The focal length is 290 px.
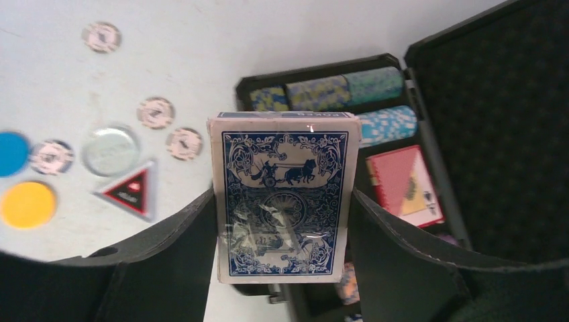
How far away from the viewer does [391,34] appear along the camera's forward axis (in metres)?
0.426

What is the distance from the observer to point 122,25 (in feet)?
1.197

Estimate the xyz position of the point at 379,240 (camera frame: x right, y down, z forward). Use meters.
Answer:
(0.031, 0.026, 0.096)

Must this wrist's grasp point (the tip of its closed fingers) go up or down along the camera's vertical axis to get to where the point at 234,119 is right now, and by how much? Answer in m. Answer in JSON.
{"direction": "up", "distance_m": 0.034}

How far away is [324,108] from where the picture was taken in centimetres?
32.8

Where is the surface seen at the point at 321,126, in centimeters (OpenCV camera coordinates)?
(1.5, -1.5, 12.4)

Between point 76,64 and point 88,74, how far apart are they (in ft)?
0.066

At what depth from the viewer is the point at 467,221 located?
1.119 feet

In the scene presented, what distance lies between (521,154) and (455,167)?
0.064m

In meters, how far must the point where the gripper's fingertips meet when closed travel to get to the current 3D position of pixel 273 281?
0.047

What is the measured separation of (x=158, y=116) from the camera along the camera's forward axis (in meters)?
0.352

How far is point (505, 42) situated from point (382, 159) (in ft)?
0.586

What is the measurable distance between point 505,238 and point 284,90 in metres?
0.302

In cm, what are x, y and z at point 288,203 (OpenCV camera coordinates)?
(0.1, 2.0, 13.6)

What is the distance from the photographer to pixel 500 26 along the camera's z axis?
308 mm

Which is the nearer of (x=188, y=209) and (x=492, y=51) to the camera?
(x=188, y=209)

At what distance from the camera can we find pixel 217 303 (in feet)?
1.075

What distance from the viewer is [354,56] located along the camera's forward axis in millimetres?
411

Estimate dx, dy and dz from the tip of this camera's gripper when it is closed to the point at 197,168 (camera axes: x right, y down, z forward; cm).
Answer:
(-10.6, -0.8, 20.1)

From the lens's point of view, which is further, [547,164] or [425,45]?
[425,45]

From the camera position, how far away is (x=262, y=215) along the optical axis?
0.137 meters

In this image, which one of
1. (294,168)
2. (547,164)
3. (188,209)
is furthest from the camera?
(547,164)

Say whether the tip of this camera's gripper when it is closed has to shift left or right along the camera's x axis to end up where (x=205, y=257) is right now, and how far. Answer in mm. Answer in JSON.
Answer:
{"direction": "left", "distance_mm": 31}

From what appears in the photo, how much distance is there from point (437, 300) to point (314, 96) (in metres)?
0.277

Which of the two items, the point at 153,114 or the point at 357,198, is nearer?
the point at 357,198

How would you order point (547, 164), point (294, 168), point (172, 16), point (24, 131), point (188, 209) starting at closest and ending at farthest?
1. point (188, 209)
2. point (294, 168)
3. point (547, 164)
4. point (24, 131)
5. point (172, 16)

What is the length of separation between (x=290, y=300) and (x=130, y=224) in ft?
0.648
